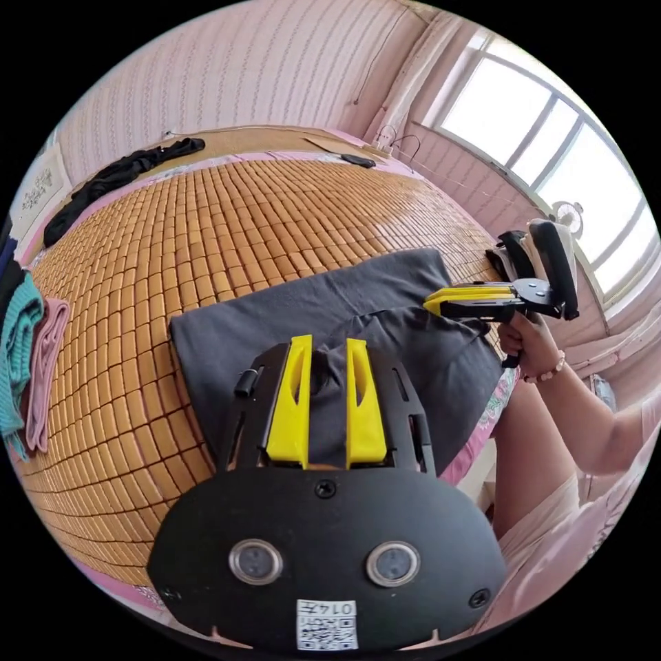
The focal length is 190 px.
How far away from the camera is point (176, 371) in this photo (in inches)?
6.23

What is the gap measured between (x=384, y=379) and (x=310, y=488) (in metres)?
0.06

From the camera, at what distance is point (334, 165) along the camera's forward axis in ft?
1.75

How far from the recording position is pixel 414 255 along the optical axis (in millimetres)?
313

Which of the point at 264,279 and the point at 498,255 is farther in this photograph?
the point at 498,255

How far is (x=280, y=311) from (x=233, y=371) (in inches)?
3.42

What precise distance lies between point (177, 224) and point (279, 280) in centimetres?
24.0

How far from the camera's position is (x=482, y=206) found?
3.341 ft

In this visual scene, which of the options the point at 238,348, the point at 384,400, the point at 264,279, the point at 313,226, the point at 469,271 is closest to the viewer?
the point at 384,400

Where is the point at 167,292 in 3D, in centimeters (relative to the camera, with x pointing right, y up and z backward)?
(-21.4, 5.7, -18.9)

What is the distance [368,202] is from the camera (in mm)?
432

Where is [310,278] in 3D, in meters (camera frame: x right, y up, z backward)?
(-0.032, 0.080, -0.253)

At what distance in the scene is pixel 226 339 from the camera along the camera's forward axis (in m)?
0.18

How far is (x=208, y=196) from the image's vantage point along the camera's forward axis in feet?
0.96

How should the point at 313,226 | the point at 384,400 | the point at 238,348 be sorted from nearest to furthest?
the point at 384,400 → the point at 238,348 → the point at 313,226

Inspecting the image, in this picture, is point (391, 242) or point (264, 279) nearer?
point (264, 279)

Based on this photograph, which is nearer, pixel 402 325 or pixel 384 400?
pixel 384 400

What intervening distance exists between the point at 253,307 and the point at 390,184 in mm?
720

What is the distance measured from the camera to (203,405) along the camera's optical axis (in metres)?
0.15

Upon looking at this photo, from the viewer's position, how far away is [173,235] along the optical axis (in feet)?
0.75

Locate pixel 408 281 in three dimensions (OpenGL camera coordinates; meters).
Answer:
(0.127, 0.096, -0.308)

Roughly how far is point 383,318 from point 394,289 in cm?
6.6

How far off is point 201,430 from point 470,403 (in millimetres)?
336
